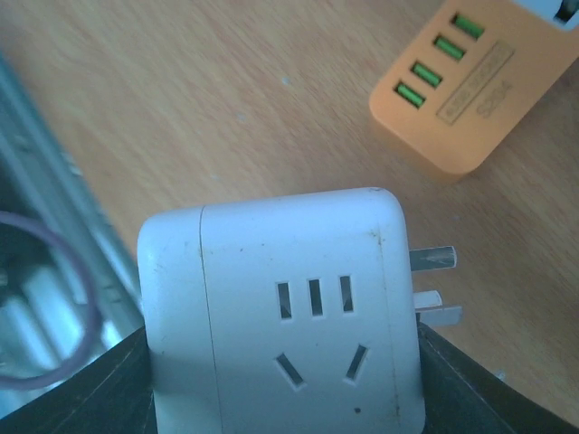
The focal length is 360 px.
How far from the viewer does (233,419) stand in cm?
7.2

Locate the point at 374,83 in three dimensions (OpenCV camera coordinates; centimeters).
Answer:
(4.1, -6.2, 16.7)

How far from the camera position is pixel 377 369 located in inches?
2.85

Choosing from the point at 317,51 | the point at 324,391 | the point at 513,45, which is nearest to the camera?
the point at 324,391

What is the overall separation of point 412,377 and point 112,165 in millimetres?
193

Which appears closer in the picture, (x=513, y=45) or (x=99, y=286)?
(x=513, y=45)

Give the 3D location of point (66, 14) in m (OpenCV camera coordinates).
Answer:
(-0.137, -0.125, 0.219)

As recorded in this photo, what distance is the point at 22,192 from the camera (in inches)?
8.63

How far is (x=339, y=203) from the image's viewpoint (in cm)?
7.7

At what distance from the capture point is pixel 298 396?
0.072 metres

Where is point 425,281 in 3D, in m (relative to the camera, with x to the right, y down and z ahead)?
(0.062, 0.030, 0.157)

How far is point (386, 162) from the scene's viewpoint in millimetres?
164

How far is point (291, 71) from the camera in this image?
178 millimetres

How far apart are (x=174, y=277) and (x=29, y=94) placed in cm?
22.6

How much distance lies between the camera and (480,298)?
0.496 ft

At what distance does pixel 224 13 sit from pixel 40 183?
15.1 centimetres

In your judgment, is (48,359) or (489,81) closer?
(489,81)

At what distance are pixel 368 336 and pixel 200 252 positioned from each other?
0.126 feet

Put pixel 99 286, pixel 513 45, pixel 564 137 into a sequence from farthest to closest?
pixel 99 286
pixel 564 137
pixel 513 45

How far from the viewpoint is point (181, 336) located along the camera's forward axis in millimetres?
73

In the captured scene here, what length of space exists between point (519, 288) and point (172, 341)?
0.467 ft

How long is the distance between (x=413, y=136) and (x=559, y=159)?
67 millimetres

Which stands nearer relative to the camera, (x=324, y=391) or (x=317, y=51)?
(x=324, y=391)
